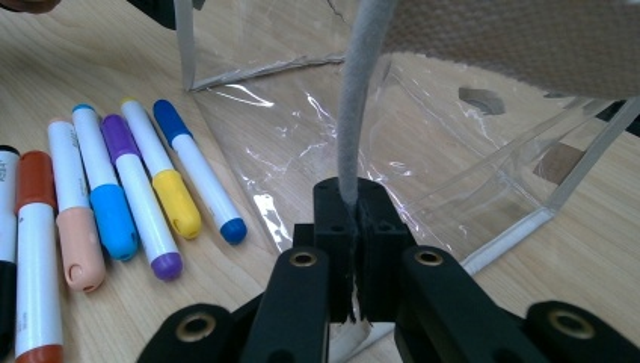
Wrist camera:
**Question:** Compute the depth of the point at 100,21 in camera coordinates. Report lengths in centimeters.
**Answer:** Roughly 33.9 centimeters.

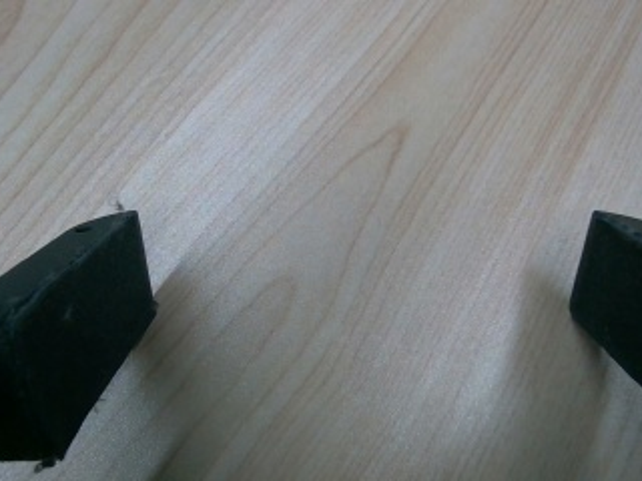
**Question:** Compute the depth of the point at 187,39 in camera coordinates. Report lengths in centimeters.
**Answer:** Roughly 12.5 centimeters.

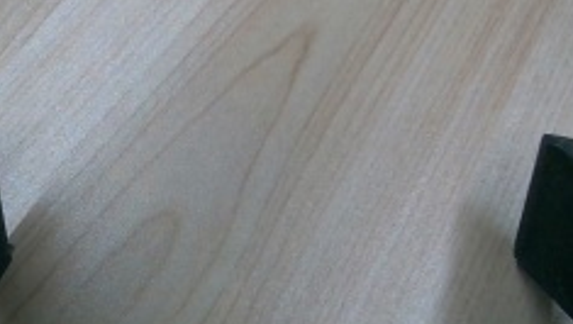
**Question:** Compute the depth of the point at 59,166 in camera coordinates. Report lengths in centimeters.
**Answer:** Roughly 9.7 centimeters.

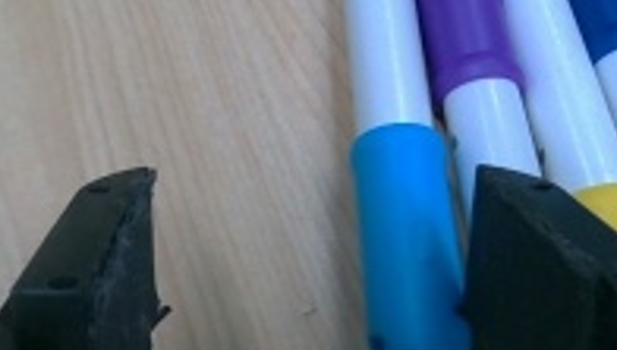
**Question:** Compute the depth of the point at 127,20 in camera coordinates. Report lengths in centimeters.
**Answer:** Roughly 14.6 centimeters.

